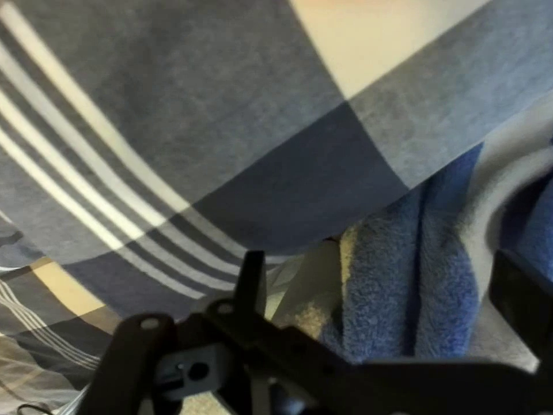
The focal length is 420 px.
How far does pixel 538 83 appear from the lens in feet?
0.51

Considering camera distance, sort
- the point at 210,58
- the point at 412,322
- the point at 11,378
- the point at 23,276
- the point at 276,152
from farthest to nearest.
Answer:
the point at 11,378, the point at 23,276, the point at 412,322, the point at 276,152, the point at 210,58

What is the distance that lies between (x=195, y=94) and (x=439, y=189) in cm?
15.8

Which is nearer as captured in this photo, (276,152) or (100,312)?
(276,152)

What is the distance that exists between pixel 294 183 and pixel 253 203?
0.02 meters

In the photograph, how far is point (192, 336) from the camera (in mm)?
113

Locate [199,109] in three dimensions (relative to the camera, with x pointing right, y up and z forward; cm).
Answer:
(-2.3, 2.9, 12.7)

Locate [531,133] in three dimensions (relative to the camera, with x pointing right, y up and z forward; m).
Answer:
(0.172, 0.050, 0.275)

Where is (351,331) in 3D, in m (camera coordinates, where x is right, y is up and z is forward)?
(0.034, -0.055, 0.186)

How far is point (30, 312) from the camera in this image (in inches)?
21.51

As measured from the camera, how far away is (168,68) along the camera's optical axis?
0.392 feet

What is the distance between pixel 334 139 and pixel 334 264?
98mm

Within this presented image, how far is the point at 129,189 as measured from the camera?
14.2 cm

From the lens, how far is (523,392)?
83mm

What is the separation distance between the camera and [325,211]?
166mm

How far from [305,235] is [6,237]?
256mm

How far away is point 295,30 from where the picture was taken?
116mm

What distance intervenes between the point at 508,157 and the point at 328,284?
5.99 inches

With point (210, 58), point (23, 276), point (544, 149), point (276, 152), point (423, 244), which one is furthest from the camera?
point (23, 276)

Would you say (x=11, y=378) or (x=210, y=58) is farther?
(x=11, y=378)

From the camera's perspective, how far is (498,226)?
0.738ft

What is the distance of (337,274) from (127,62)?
0.469 ft

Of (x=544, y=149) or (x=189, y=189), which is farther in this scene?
(x=544, y=149)
